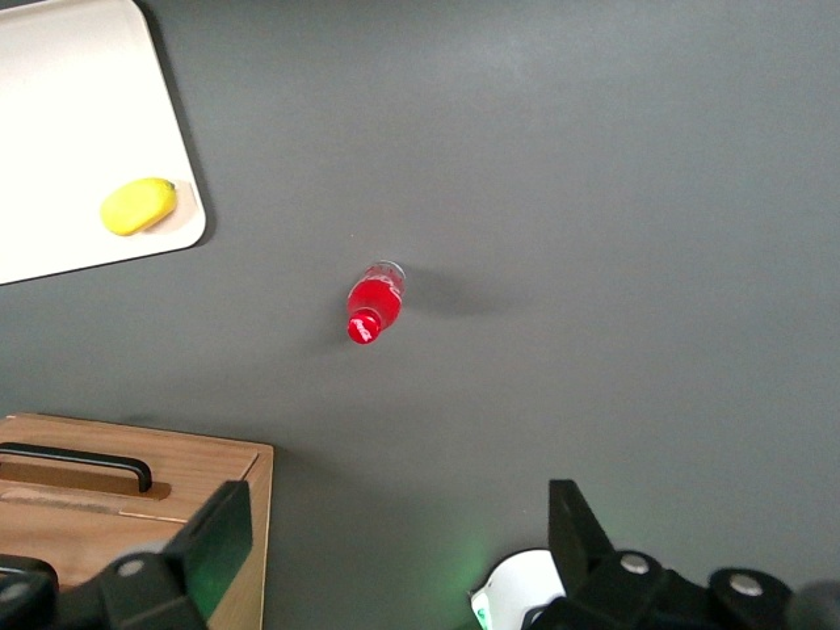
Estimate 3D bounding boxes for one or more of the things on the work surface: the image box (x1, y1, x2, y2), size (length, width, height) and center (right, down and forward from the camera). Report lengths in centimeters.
1. red bottle: [348, 261, 404, 344]; [4.6, 4.2, 18.2]; [-4.2, -2.3, 51.1] cm

